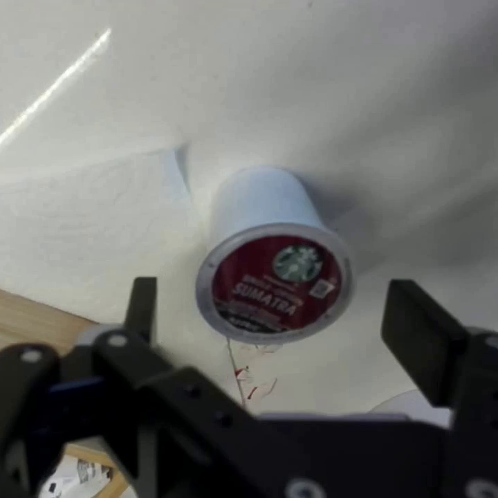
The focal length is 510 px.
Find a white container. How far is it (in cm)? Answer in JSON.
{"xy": [274, 275], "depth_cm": 15.1}
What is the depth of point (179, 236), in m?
0.201
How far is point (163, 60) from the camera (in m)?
0.159
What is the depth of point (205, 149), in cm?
17.7
